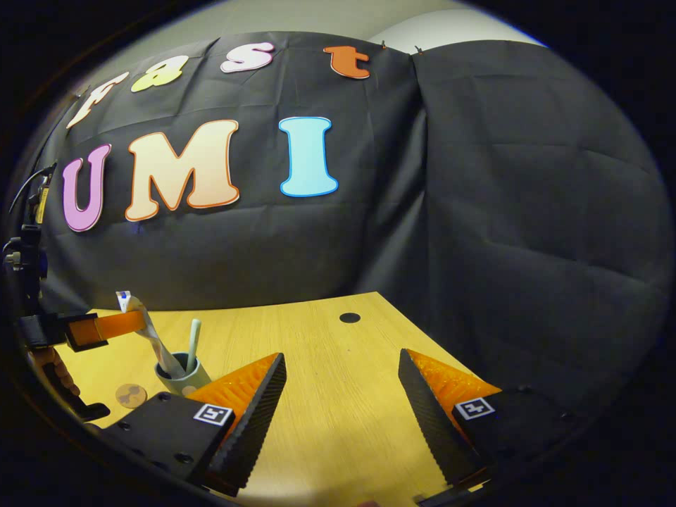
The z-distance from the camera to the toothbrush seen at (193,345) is 24.7 cm.
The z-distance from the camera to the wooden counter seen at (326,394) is 30.1 cm.
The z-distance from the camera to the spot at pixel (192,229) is 55.2 cm.
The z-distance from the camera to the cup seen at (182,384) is 19.0 cm.
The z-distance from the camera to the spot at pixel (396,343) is 43.9 cm.
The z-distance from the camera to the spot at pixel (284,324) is 52.8 cm.
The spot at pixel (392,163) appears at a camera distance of 69.6 cm.
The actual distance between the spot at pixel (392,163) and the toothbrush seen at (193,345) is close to 77.3 cm.
